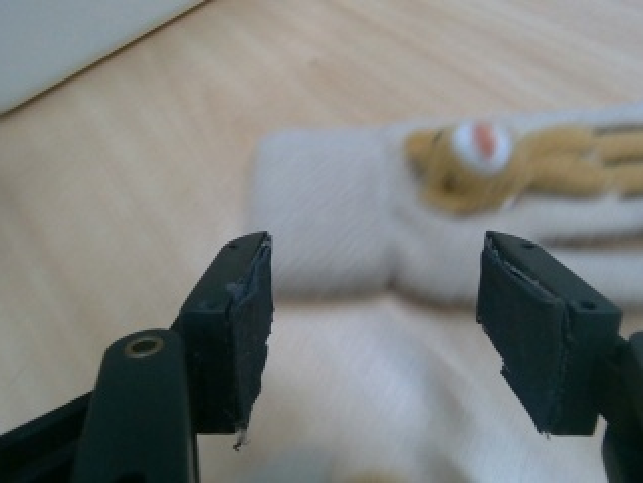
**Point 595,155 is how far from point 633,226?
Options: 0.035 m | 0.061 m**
0.035 m

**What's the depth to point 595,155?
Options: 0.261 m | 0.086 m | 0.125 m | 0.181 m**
0.181 m

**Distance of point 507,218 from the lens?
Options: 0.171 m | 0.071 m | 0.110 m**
0.171 m

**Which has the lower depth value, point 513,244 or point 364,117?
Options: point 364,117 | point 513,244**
point 513,244

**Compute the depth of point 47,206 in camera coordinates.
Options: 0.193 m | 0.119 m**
0.193 m

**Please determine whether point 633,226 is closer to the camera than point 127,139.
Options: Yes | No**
Yes

